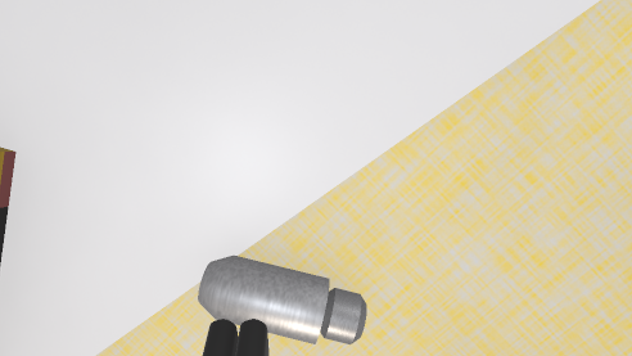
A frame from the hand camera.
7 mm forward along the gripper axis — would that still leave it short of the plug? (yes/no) yes
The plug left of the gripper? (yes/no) no
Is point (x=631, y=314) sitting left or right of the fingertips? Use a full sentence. Relative to the gripper, point (x=631, y=314) is on the right.
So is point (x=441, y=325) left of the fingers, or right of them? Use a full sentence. In this image, point (x=441, y=325) sits on the gripper's right.
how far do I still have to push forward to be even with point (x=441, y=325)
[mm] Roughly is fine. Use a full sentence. Projected onto the approach axis, the distance from the fingertips to point (x=441, y=325) comes to 27 mm.
